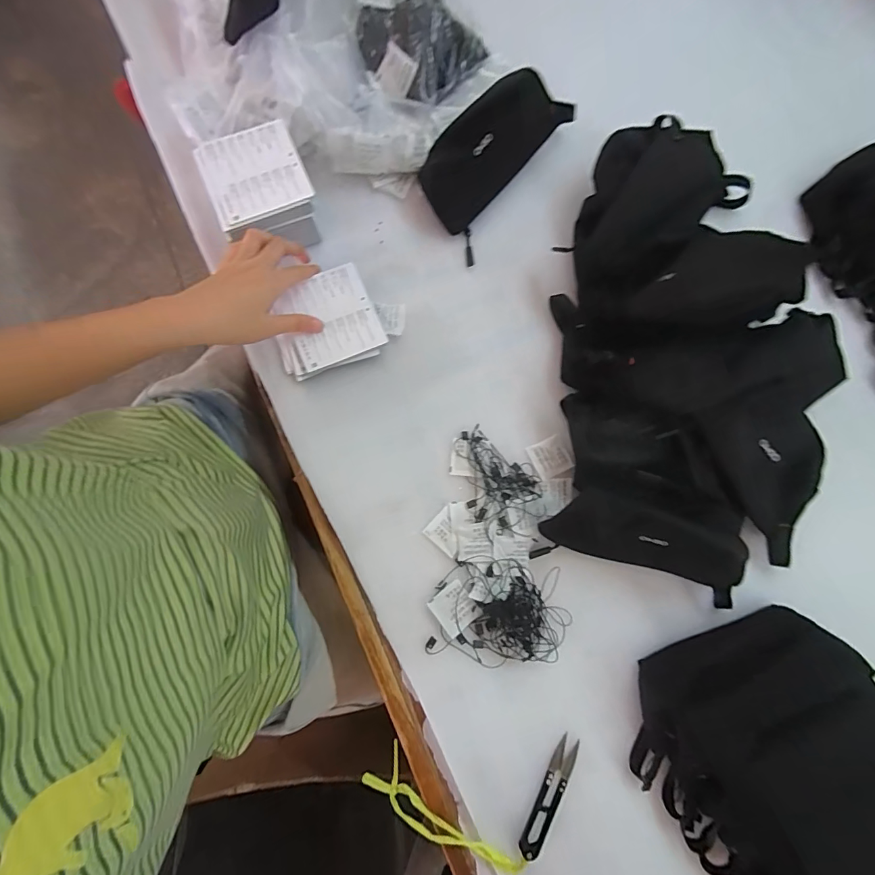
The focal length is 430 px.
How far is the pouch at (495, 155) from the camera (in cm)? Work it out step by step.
Opposite edges: (540, 77), (440, 223)
Actual size ≈ 20.3 cm
Size in the image = √((540 − 440)² + (223 − 77)²) = 177 px
Depth = focal length × actual size ÷ size in the image = 430 × 20.3 ÷ 177 = 49.3 cm
